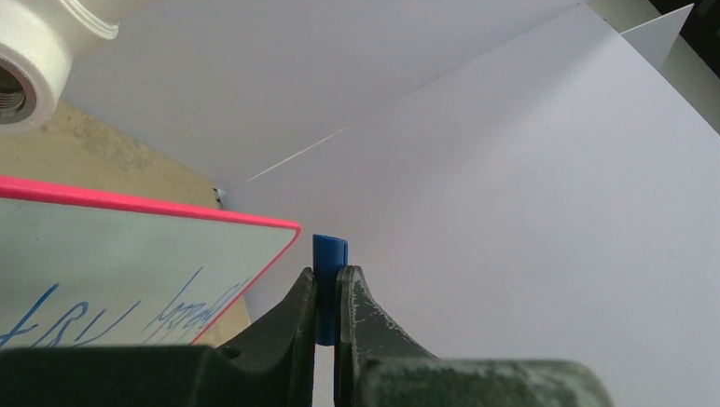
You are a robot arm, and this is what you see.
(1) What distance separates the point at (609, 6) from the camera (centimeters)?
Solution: Roughly 221.7 cm.
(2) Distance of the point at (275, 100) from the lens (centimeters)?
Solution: The depth is 77.6 cm.
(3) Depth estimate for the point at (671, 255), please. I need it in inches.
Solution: 26.3 in, roughly.
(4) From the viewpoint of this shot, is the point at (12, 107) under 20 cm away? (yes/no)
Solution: yes
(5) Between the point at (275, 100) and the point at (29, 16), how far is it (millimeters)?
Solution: That's roughly 656 mm.
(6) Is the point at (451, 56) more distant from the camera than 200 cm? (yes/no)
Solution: no
